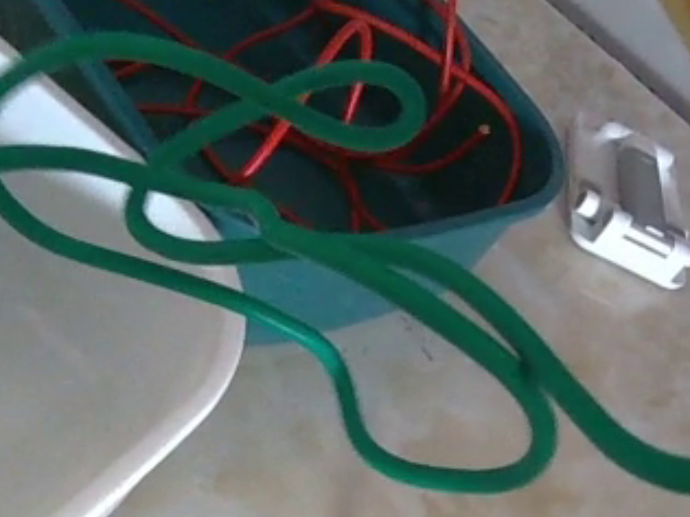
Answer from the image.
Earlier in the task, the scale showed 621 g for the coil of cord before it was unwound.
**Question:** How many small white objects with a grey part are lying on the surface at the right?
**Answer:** There is one.

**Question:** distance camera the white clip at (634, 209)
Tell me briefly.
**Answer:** Somewhere near 39.4 cm.

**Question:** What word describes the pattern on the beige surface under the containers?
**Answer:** Mottled

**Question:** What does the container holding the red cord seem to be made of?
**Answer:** Teal plastic

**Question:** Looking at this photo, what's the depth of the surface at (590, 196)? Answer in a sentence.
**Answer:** The camera is 39.8 cm from the surface at (590, 196).

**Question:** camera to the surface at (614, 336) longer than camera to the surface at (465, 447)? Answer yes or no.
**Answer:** yes

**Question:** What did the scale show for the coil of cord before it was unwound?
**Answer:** 621 g

